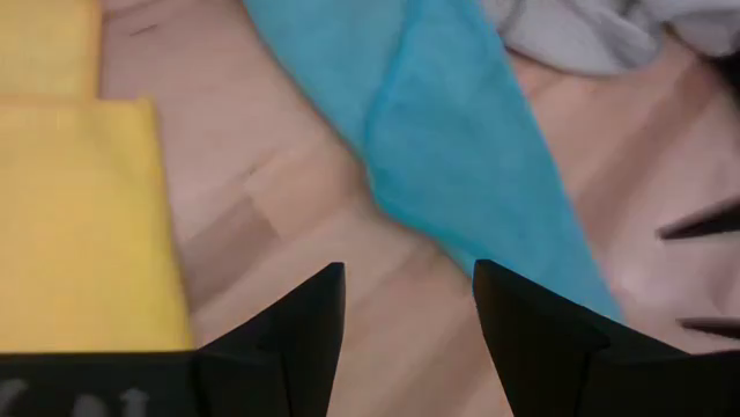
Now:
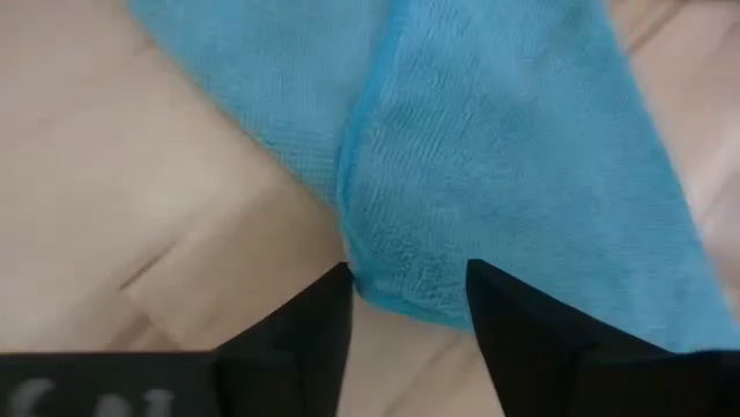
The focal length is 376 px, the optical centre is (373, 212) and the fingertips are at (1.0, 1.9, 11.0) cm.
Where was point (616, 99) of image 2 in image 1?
[521, 118]
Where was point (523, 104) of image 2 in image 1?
[471, 113]
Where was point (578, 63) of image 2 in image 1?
[500, 94]
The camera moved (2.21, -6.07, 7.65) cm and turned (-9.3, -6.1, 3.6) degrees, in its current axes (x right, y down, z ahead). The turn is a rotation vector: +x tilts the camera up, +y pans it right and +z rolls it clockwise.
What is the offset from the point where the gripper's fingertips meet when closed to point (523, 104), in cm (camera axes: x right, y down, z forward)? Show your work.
In image 1: (471, 113)
Lens distortion: small
With the camera's turn undone = (471, 113) rotated by (9.3, 6.1, -3.6) degrees = (514, 31)
Parallax in y = 31 - 104 = -73 px
Pixels from centre = 31 - 212 = -181 px
Depth = (focal length · move down - pixels from centre · move ahead) / parallax = (376 · (-6.07) - (-181) · 7.65) / (-73) = (-2282.32 - (-1384.65)) / (-73) = -897.67 / (-73) = 12.3 cm
Right of the camera = (x - centre x) · depth / focal length = (523 - 373) · 12.3 / 376 = 4.9 cm
Down from the camera = (y - centre y) · depth / focal length = (104 - 212) · 12.3 / 376 = -3.5 cm
From the fingertips = (right, down, depth) - fingertips = (4.9, -3.5, 12.3) - (1.0, 1.9, 11.0) = (3.9, -5.4, 1.3) cm
Between the fingers? no
